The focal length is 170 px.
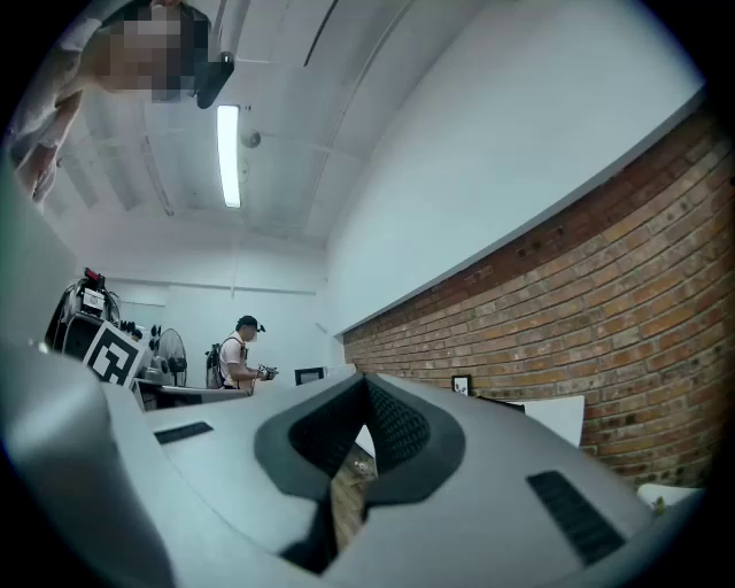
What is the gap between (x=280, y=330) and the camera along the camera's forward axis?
2.270m

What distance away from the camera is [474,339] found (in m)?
0.786

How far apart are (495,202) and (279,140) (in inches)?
81.15

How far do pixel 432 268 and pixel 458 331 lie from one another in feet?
1.244

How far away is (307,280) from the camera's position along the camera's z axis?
2735 mm

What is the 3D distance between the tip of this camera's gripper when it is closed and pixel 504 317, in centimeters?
83.5

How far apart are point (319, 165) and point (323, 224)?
3.431 ft

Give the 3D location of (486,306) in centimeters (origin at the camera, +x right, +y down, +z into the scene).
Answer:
(57.2, 7.3, 74.6)

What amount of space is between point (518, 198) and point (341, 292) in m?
1.965

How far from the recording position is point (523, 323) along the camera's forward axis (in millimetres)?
582

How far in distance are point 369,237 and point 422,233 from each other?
28.09 inches

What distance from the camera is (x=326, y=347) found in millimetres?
2449

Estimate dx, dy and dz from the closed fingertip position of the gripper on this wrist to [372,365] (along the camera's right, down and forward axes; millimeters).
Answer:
(45, 708, 1568)

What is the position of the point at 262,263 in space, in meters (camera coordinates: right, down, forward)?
(-1.698, -0.439, 2.485)

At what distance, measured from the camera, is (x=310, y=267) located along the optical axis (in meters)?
2.848

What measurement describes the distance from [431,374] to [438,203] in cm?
103.8

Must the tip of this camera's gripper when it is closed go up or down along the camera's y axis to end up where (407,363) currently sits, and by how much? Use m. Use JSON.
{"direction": "down", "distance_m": 0.495}

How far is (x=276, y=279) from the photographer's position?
250.4cm

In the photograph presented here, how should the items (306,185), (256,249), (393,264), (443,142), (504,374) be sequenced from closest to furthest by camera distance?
(504,374) < (443,142) < (393,264) < (306,185) < (256,249)

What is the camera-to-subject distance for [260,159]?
58.84 inches

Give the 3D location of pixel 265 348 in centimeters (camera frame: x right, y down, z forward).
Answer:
(-140.0, 78.2, 208.3)

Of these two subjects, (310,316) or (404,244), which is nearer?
(404,244)

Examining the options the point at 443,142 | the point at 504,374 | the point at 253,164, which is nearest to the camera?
the point at 504,374

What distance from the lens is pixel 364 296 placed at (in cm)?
160.5

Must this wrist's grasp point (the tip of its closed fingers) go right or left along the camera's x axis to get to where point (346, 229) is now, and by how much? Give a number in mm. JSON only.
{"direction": "left", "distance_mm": 295}

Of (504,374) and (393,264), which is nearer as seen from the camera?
(504,374)
